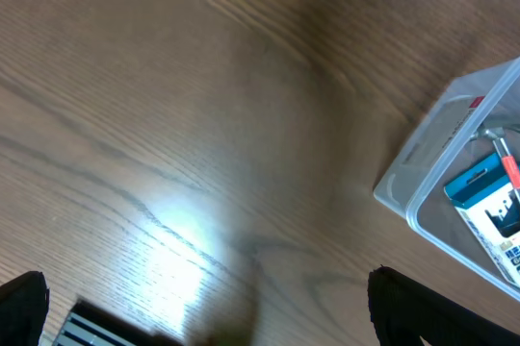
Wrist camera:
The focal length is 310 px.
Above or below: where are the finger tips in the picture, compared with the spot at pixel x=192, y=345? above
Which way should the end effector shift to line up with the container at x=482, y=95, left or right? right
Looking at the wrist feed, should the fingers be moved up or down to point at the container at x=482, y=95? up
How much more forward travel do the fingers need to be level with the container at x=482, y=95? 20.3 centimeters
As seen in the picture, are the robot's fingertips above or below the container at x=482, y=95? below
